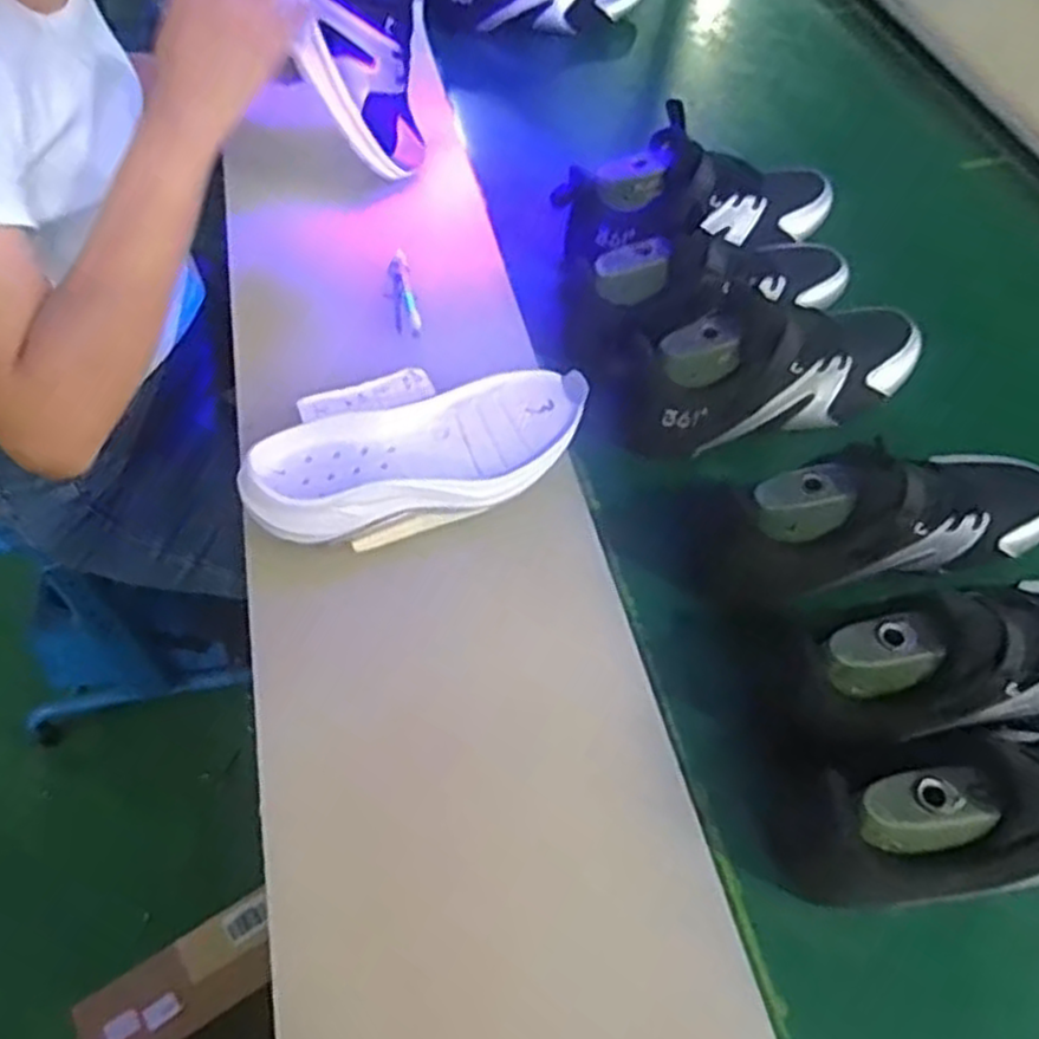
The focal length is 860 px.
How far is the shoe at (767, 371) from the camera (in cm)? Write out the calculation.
Edges: (613, 395), (919, 328)
Real size parallel to the image plane ≈ 23.6 cm
Size in pixels = √((919 - 613)² + (395 - 328)²) = 313 px
Distance from the camera = focal length × real size / size in pixels = 860 × 23.6 / 313 = 64.8 cm
